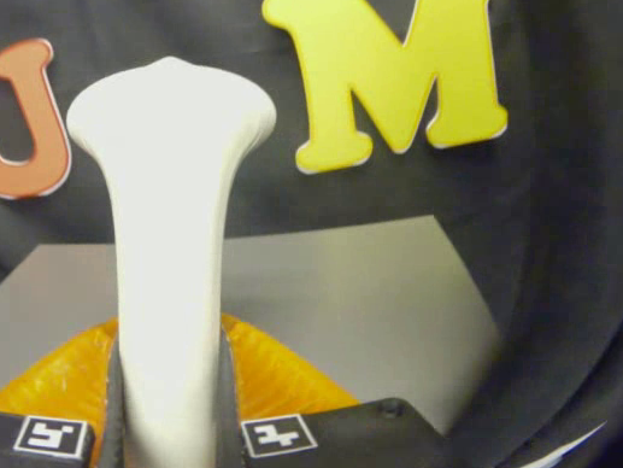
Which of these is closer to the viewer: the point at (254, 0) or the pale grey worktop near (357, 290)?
Between the point at (254, 0) and the pale grey worktop near (357, 290), the one that comes first in depth is the pale grey worktop near (357, 290).
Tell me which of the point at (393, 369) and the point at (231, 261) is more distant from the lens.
Between the point at (393, 369) and the point at (231, 261), the one lying at greater depth is the point at (231, 261).
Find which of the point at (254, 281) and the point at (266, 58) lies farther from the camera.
Of the pair the point at (254, 281) and the point at (266, 58), the one farther out is the point at (266, 58).
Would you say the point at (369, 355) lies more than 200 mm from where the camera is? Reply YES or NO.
YES
